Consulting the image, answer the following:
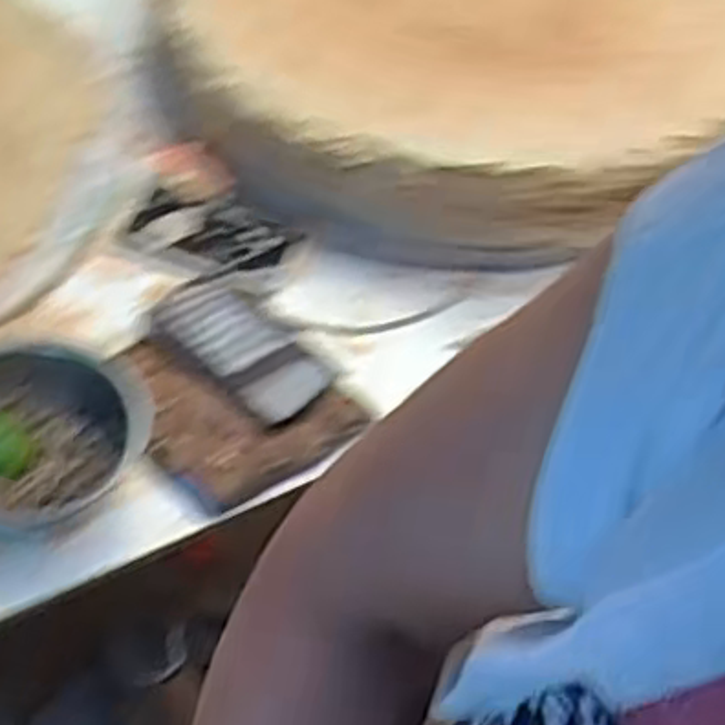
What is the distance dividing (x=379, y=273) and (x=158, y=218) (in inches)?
8.29

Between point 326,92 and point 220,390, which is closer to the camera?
point 220,390

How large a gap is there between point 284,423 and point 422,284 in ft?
0.69

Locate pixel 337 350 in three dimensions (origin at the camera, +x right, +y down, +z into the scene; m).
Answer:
(-0.021, -0.010, 0.949)

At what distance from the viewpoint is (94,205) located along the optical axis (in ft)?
3.37

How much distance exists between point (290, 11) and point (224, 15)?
67mm

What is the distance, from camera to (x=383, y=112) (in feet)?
3.52

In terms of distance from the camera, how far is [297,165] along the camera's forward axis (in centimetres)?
96.9

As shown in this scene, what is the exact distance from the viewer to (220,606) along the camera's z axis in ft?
4.46

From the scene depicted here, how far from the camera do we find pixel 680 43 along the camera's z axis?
113.8cm

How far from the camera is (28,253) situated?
0.95 m

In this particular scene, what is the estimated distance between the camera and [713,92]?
3.723 feet

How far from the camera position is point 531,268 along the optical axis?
1.02 m

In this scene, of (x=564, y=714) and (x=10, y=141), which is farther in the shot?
(x=10, y=141)

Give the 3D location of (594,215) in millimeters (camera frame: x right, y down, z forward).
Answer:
(203, -130, 996)

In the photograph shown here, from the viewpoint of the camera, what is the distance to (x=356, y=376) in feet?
3.07

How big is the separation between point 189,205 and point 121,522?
0.34m

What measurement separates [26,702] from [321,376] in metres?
0.67

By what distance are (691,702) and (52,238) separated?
82.2 cm

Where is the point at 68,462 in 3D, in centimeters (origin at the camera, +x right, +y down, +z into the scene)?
(-22.5, 7.6, 83.2)

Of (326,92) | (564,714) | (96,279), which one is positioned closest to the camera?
(564,714)

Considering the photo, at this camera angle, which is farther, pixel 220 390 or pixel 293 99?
pixel 293 99

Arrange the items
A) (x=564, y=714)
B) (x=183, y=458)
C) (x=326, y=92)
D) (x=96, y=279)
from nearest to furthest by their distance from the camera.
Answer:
(x=564, y=714) → (x=183, y=458) → (x=96, y=279) → (x=326, y=92)
